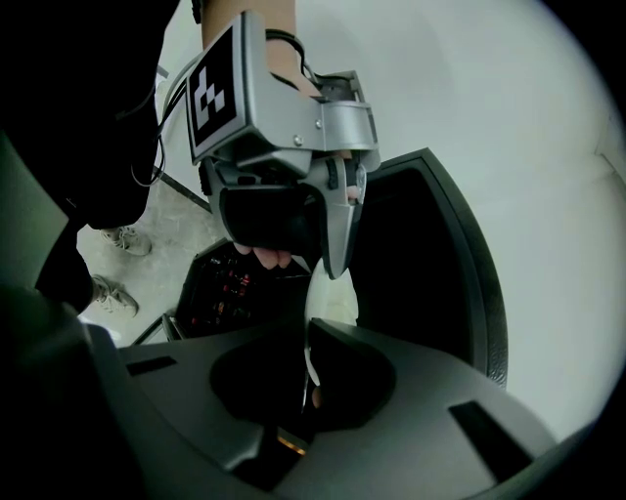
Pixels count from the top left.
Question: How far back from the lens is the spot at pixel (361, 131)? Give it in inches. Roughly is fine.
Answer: 3 inches from the camera.

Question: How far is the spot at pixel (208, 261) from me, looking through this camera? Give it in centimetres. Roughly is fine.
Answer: About 60 centimetres.

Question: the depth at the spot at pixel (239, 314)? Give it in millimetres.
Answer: It's about 531 millimetres away.

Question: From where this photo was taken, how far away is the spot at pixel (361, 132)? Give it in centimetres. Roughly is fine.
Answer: Approximately 8 centimetres.

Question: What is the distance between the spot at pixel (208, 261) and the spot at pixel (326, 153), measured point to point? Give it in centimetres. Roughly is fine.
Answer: That's roughly 71 centimetres.

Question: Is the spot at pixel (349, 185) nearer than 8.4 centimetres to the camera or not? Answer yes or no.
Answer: no

